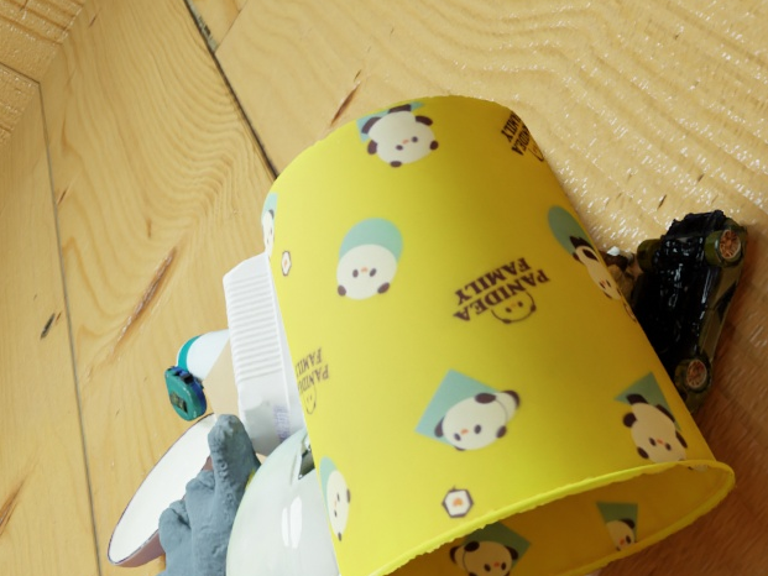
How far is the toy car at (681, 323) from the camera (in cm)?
73.3
